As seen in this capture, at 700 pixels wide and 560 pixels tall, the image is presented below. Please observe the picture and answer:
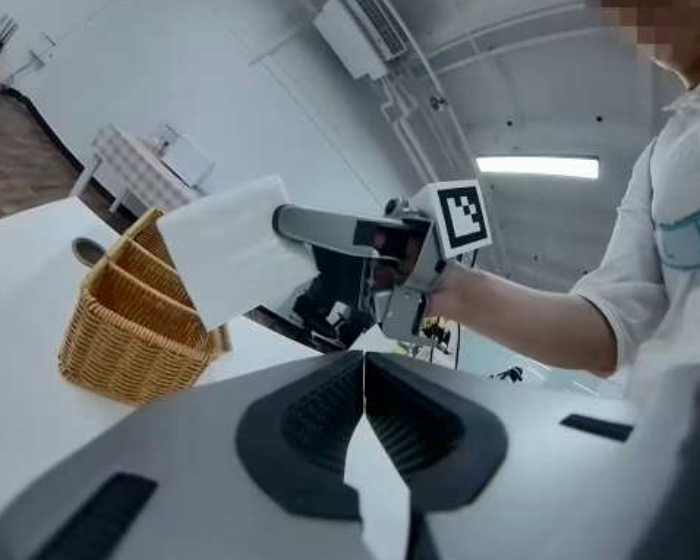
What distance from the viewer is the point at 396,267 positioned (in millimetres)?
182

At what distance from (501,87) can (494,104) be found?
0.255m

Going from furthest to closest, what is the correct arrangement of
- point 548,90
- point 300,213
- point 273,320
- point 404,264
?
1. point 273,320
2. point 548,90
3. point 404,264
4. point 300,213

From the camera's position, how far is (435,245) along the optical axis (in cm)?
16.4

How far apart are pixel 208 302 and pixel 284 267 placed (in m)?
0.062

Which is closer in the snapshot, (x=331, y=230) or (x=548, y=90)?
(x=331, y=230)

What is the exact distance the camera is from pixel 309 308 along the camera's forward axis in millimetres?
2698

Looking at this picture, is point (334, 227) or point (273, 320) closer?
point (334, 227)

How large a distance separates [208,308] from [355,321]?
2.888 meters

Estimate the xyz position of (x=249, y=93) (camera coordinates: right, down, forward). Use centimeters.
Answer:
(-104.9, -182.5, 165.7)

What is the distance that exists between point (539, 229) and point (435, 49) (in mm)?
3236

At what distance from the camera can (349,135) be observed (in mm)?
2325

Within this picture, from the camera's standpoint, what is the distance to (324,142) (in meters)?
2.230

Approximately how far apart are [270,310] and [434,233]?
2835mm

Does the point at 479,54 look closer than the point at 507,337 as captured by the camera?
No

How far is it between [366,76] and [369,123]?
2.001 feet

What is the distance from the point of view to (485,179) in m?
2.988

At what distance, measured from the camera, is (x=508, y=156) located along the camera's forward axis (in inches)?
60.82

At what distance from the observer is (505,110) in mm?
1713

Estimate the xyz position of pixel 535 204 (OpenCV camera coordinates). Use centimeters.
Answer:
(286.2, -108.8, 263.6)

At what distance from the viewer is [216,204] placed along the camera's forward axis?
0.137 metres

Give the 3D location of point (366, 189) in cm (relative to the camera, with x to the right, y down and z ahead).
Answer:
(21.3, -117.3, 271.8)

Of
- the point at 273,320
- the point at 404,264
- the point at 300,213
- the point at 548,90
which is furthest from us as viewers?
the point at 273,320
